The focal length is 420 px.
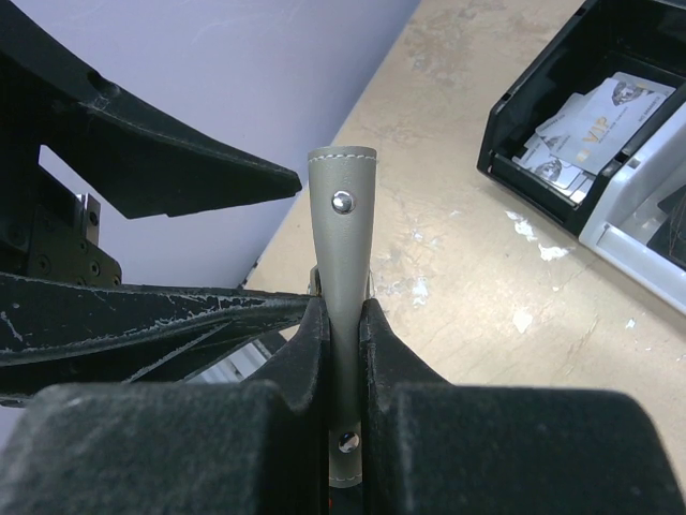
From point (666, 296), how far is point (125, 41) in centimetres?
52.5

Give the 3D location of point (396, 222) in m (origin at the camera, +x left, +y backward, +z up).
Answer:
(-0.054, -0.492, 0.047)

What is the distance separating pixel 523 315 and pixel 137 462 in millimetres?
403

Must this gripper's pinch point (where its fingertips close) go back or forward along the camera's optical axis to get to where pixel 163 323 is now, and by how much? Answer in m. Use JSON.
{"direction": "back", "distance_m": 0.032}

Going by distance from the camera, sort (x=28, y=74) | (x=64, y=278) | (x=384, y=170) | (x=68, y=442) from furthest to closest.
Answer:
1. (x=384, y=170)
2. (x=64, y=278)
3. (x=28, y=74)
4. (x=68, y=442)

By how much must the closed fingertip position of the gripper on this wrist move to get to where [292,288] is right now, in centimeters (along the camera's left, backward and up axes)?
(7.5, -40.5, -1.7)

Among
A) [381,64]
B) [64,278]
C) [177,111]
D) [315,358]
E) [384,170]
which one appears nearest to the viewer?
[315,358]

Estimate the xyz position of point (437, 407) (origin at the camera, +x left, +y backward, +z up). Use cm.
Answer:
(-0.7, -3.4, -1.2)

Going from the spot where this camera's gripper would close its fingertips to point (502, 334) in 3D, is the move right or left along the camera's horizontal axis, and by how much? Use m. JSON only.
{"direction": "right", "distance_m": 0.145}

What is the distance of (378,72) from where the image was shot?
56.9cm

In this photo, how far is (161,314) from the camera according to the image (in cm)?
11.8

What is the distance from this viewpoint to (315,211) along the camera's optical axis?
12.4cm

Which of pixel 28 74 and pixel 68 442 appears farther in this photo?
pixel 28 74

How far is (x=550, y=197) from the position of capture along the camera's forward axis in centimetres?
36.8

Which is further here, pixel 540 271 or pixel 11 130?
pixel 540 271

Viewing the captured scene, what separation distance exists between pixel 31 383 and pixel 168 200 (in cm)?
8.7

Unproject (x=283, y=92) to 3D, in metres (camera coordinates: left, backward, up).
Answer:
(0.085, -0.537, 0.218)

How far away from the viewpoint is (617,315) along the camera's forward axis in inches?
13.81

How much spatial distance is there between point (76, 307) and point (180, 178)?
7.3cm

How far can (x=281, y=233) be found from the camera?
59.2cm

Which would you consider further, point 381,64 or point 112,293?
point 381,64

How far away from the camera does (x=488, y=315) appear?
409 millimetres

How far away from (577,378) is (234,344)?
31.7 centimetres

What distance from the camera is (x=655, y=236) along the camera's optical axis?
0.332 m

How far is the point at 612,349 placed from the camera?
0.347 metres

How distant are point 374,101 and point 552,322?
358 mm

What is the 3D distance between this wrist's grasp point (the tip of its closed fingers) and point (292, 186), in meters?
0.061
